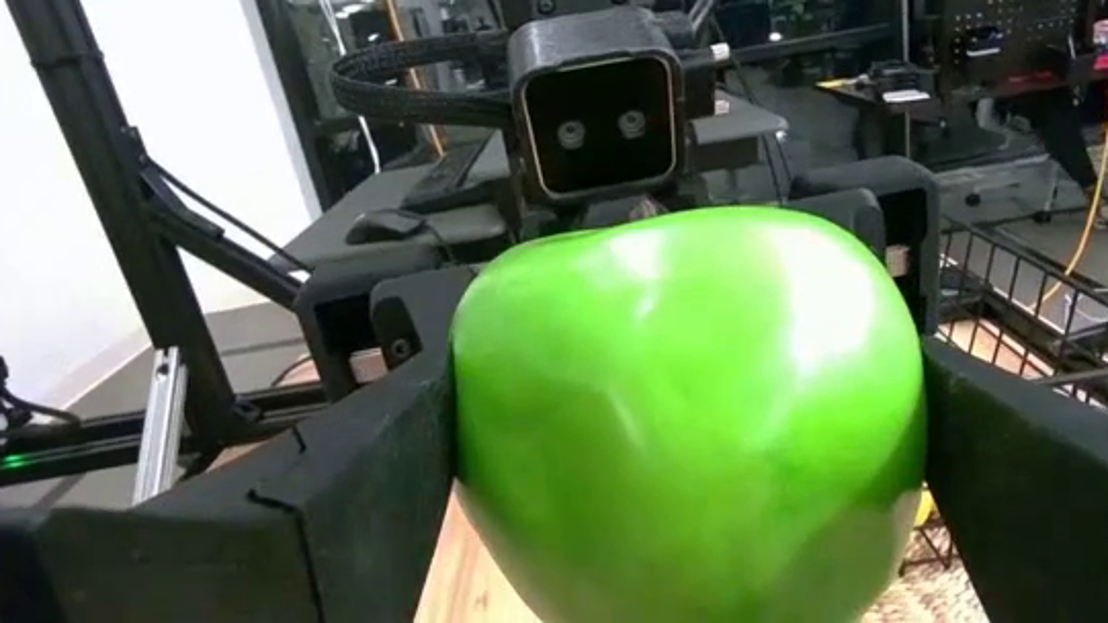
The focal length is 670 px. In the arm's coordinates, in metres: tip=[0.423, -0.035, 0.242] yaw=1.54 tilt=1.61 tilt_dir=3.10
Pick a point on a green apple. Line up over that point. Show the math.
Green apple: pixel (685, 345)
Spot straight below the gripper: (687, 366)
Gap right in the image ≈ -0.001 m
Gap up in the image ≈ -0.022 m (measured in the arm's xy plane; from this camera angle, the point appears above the landing spot)
Image right, in the arm's axes = (cos(yaw), sin(yaw)) = (cos(1.54), sin(1.54)) = (0.031, 1.000)
Image up, in the arm's axes = (-sin(yaw), cos(yaw)) = (-1.000, 0.031)
Move = gap right × image right + gap up × image up = -0.001 × (0.031, 1.000) + (-0.022) × (-1.000, 0.031) = (0.022, -0.002) m
Target = tip + move = (0.423, -0.035) + (0.022, -0.002) = (0.445, -0.037) m
Distance to move = √(0.022² + (-0.002)²) = 0.022 m
Lined up already (within 0.02 m)? 0.022 ≥ 0.02, so no
